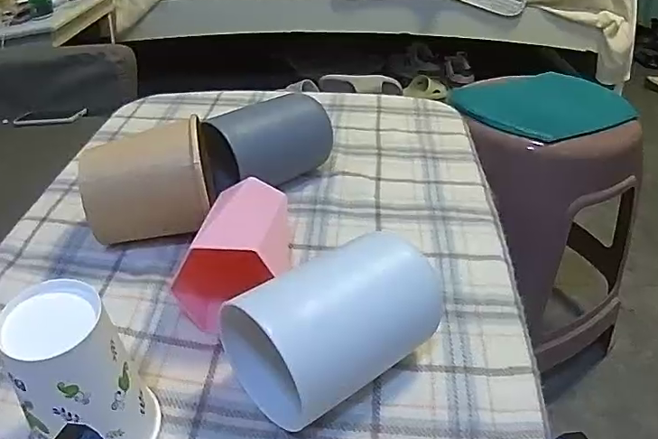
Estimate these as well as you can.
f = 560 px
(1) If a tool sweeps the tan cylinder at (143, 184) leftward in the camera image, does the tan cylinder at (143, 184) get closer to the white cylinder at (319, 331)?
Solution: No
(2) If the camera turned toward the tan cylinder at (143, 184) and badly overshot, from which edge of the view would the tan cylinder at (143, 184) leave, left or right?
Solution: Right
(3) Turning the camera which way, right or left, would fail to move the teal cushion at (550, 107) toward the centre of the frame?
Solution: Left
